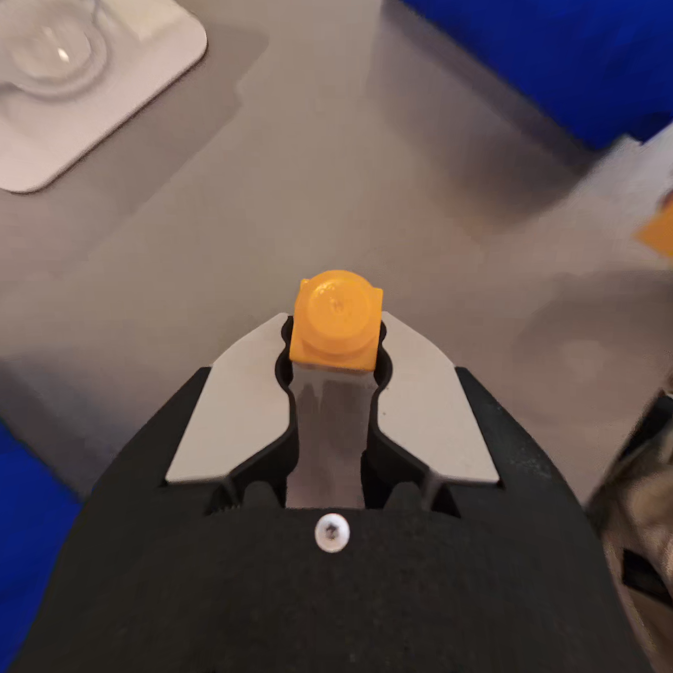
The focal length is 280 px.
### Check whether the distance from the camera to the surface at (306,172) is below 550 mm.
Yes

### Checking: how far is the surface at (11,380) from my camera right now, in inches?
About 8.2 in

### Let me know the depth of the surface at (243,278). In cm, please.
About 22.8 cm

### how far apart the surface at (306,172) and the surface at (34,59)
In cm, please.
About 24.9 cm

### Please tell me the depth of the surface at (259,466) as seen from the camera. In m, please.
About 0.066 m

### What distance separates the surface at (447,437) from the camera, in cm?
About 7.0 cm

